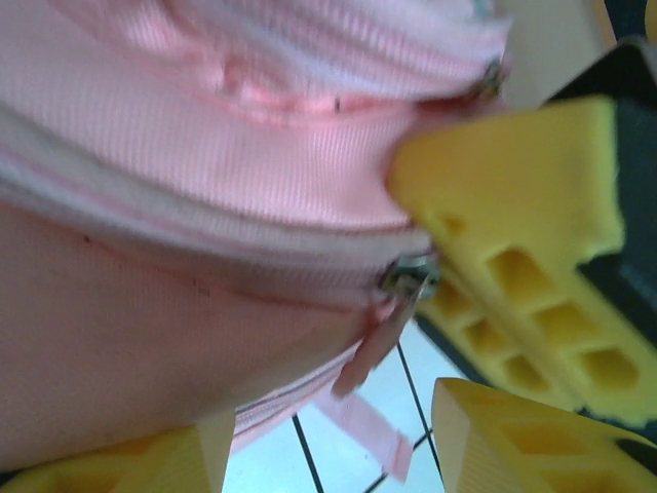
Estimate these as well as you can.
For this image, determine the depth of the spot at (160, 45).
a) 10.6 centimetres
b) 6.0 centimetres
b)
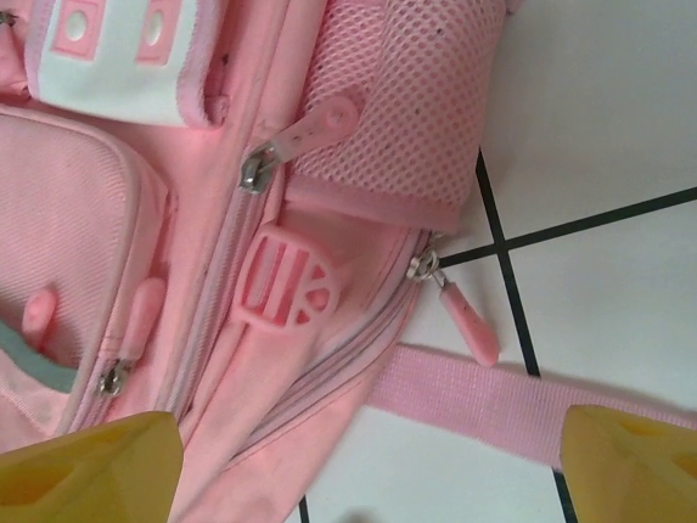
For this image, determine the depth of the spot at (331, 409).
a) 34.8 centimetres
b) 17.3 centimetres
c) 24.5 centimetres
b)
